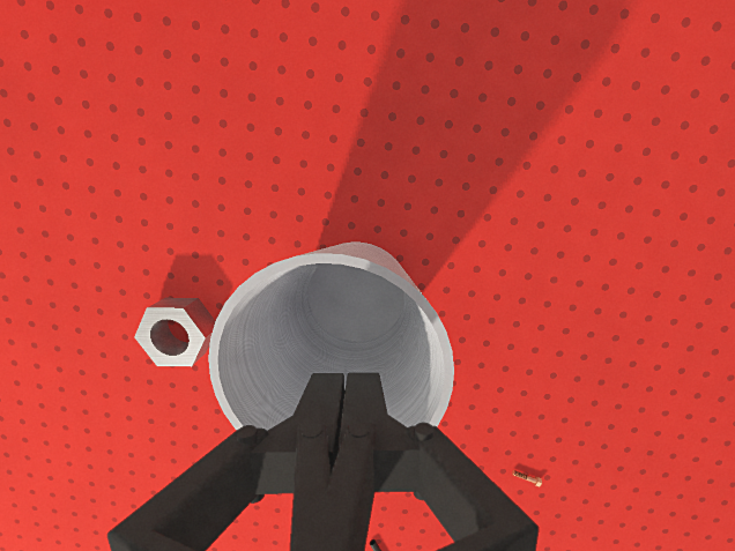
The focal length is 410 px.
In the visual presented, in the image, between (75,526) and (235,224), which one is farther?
(75,526)

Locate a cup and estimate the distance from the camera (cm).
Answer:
(329, 336), 21.5 cm

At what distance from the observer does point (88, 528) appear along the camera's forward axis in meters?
0.271

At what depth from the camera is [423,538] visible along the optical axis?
25.4 cm

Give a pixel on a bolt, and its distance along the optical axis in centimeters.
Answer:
[527,477], 23.3 centimeters

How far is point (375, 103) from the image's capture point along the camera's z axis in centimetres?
19.2

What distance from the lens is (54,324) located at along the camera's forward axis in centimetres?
23.3

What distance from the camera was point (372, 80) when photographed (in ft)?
0.622

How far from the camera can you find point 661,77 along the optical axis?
18.0 centimetres

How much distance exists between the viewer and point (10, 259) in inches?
8.88

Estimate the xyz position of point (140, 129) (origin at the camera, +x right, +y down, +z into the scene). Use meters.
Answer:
(-0.109, -0.070, 0.203)

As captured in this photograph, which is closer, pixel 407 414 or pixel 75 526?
pixel 407 414

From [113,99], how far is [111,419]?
0.179m

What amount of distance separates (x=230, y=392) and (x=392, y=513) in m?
0.167

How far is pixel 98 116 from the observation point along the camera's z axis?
0.203 meters

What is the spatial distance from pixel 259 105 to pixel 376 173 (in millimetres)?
63

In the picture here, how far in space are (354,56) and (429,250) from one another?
0.095 m

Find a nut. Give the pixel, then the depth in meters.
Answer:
(164, 340), 0.222 meters

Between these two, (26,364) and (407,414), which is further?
(26,364)

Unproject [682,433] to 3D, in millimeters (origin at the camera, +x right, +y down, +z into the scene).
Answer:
(177, 89, 222)
